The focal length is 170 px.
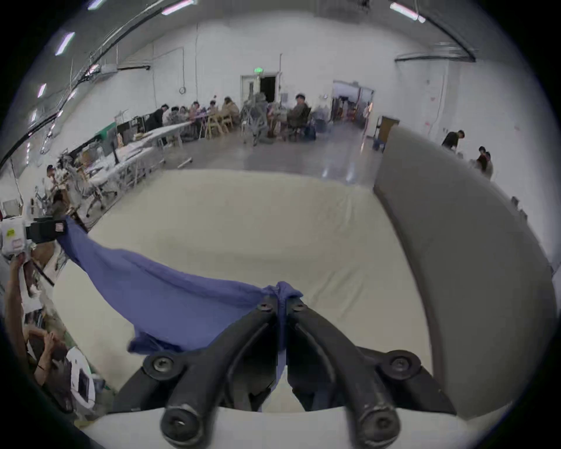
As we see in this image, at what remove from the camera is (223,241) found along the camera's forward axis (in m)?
0.70

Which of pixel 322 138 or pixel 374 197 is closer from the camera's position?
pixel 374 197

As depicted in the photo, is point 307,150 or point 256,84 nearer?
point 307,150

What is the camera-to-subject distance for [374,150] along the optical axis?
4.35 metres

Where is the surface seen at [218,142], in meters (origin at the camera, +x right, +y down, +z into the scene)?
(-1.580, -2.107, 3.759)

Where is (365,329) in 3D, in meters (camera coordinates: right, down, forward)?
(0.283, 0.347, 0.433)

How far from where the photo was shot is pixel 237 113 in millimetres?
4584

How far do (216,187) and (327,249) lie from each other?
81.3 cm

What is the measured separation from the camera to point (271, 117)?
334.4 centimetres

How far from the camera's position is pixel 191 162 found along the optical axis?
8.874 ft

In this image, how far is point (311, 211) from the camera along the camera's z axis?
0.89 meters

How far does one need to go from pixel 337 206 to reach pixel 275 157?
2330mm

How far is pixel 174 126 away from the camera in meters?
2.09

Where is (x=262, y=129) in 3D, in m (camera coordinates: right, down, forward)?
(-0.399, -2.094, 3.255)

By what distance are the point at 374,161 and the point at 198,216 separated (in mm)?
4061

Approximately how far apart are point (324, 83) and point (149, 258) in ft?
23.36

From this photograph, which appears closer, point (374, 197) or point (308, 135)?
point (374, 197)

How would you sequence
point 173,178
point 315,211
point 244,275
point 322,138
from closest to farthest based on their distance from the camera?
point 244,275
point 315,211
point 173,178
point 322,138

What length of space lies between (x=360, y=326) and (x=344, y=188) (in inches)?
36.22

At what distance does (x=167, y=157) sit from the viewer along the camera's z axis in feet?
10.18

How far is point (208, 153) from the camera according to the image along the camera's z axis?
310.1 centimetres

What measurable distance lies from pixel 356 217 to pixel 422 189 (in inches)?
15.58

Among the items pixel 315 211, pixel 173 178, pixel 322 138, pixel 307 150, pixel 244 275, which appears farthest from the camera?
pixel 322 138
